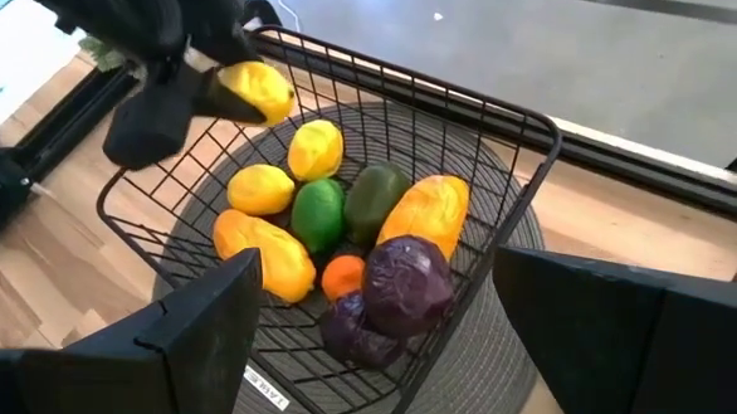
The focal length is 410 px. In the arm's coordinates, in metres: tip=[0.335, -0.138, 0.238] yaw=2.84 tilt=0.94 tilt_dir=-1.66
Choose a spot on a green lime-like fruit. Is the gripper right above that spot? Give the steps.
Green lime-like fruit: at (316, 218)
Where the gripper would land: (432, 350)
Offset right in the picture ≈ -0.094 m
Offset up in the picture ≈ 0.129 m
Picture right, in the arm's axes = (cos(yaw), sin(yaw)) = (cos(2.84), sin(2.84)) = (-0.955, 0.297)
Picture up, in the arm's axes = (-sin(yaw), cos(yaw)) = (-0.297, -0.955)
Move = offset right × picture right + offset up × picture up = -0.094 × (-0.955, 0.297) + 0.129 × (-0.297, -0.955) = (0.051, -0.151) m
Goal = tip + move = (0.335, -0.138) + (0.051, -0.151) = (0.386, -0.289) m
Distance to move = √(0.051² + (-0.151)²) = 0.159 m
Lined up (within 0.02 m)? 0.159 ≥ 0.02, so no
